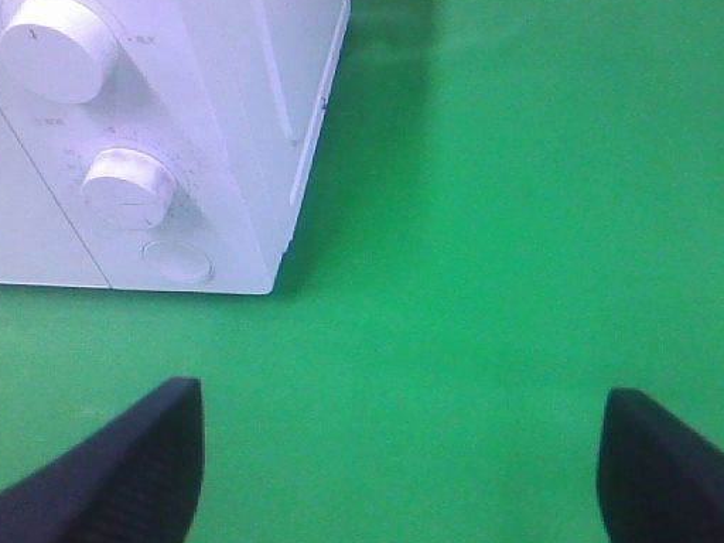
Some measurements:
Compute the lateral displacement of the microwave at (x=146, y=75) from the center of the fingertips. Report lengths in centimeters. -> Left: 10.0 centimeters.
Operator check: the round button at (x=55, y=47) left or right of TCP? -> Left.
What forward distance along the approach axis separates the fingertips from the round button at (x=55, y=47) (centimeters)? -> 16.4 centimeters.
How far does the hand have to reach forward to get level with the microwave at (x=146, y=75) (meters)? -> 0.188 meters.
